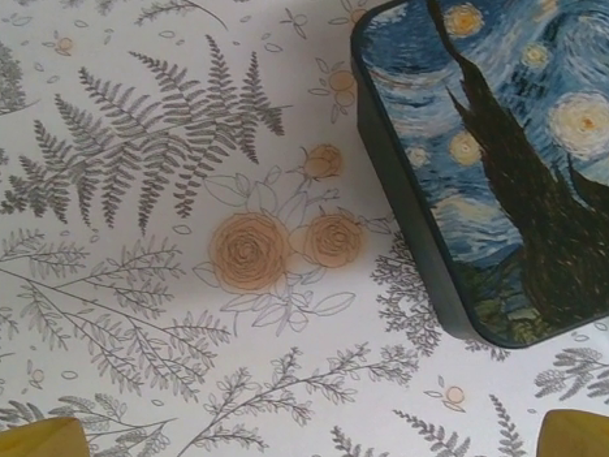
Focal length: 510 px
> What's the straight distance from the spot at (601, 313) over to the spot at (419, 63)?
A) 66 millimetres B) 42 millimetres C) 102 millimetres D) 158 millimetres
C)
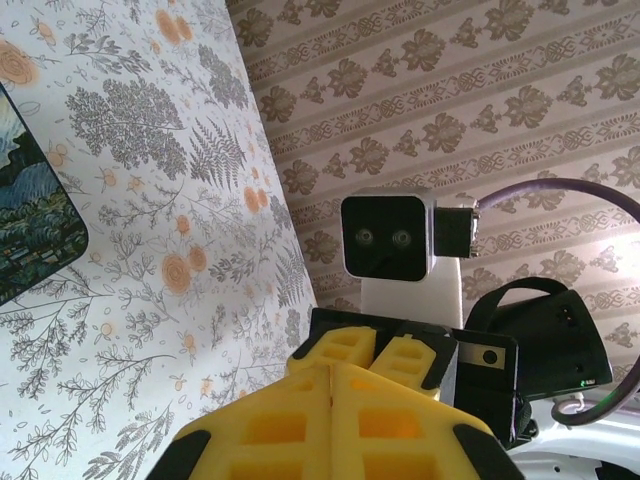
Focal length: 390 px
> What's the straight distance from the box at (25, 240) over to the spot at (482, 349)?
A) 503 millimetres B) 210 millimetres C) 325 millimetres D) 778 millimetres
B)
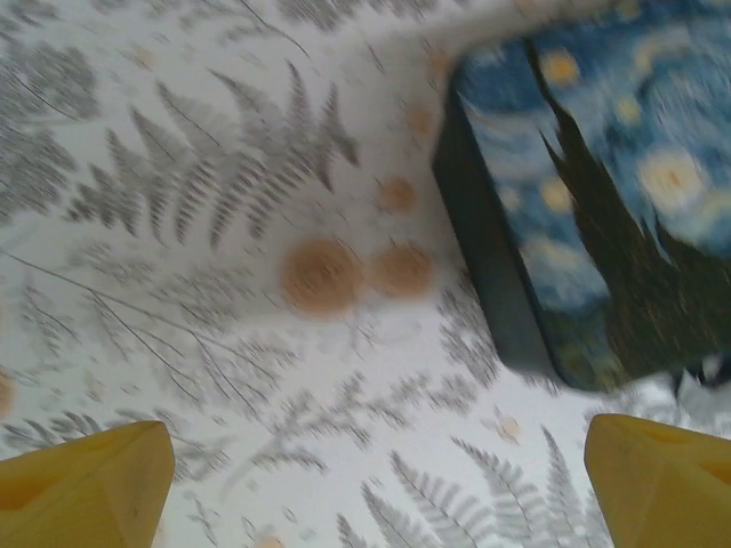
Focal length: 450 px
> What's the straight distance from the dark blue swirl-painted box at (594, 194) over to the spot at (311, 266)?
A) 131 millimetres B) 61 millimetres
A)
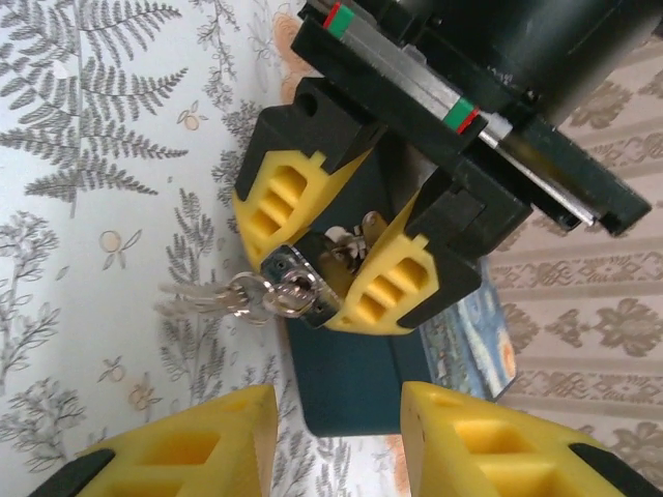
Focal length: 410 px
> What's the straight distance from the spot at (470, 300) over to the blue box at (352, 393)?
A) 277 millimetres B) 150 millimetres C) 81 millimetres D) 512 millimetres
C)
